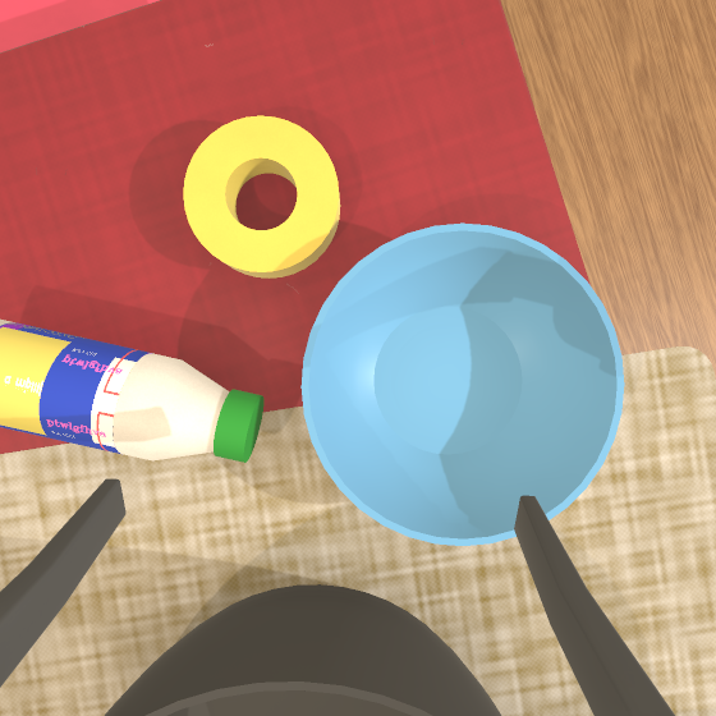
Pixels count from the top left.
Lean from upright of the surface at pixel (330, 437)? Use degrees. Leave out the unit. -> 28
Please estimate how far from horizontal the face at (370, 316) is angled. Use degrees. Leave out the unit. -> 44
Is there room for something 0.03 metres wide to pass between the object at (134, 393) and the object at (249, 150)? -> yep
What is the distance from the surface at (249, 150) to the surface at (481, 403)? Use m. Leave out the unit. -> 0.16
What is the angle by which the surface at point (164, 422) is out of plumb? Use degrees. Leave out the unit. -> 69
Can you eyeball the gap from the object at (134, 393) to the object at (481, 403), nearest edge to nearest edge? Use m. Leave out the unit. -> 0.02
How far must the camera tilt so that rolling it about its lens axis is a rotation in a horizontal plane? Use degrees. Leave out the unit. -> 1
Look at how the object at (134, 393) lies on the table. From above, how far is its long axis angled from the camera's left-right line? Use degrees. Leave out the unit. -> 13
